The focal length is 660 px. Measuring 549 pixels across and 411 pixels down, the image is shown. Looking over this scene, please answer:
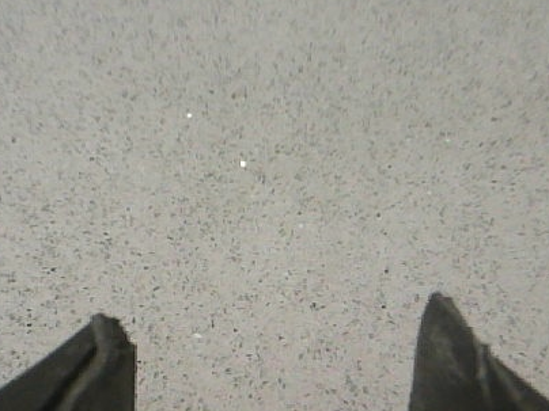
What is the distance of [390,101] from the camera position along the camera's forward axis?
390 millimetres

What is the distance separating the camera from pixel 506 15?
42.7 cm

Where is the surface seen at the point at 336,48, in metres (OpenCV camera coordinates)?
(0.039, -0.099, 0.419)

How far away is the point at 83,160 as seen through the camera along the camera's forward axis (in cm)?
37.7

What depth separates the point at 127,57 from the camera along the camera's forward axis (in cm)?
42.3

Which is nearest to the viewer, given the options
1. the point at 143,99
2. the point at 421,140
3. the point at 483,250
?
the point at 483,250

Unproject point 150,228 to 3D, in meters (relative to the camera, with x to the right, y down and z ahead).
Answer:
(-0.065, 0.012, 0.348)

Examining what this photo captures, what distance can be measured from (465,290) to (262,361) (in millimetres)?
102

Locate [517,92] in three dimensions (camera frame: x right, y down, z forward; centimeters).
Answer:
(14.1, -6.6, 38.9)

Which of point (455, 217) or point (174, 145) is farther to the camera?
point (174, 145)

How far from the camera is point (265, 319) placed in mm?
314

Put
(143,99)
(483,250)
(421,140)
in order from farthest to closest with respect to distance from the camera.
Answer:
1. (143,99)
2. (421,140)
3. (483,250)

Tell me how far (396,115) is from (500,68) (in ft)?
0.244

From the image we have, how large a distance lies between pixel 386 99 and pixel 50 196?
197mm

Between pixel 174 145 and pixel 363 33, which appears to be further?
pixel 363 33

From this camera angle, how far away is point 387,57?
0.412m

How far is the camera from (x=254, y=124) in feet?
1.267

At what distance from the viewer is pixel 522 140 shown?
0.368 m

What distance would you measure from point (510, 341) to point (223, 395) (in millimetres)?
132

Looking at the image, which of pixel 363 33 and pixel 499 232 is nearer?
pixel 499 232

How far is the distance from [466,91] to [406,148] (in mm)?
57

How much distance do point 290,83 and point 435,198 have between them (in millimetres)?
116

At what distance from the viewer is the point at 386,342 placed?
12.00 inches
